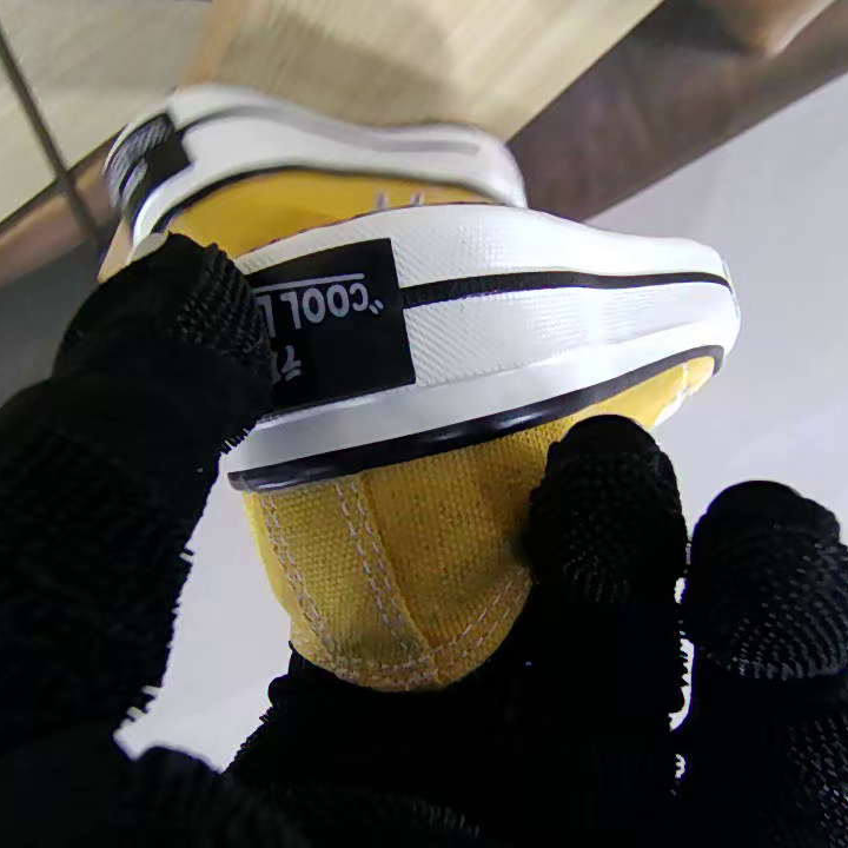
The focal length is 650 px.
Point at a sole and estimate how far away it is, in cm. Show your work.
Position in the image: (560, 307)
Endpoints: (436, 207), (494, 437)
Span in pixels = √((494 − 436)² + (437 − 207)²) = 237 px
Actual span ≈ 4.3 cm
Depth = focal length × actual span / span in pixels = 650 × 4.3 / 237 = 11.8 cm
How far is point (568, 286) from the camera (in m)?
0.127
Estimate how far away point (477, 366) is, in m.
0.117
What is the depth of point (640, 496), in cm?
10.1
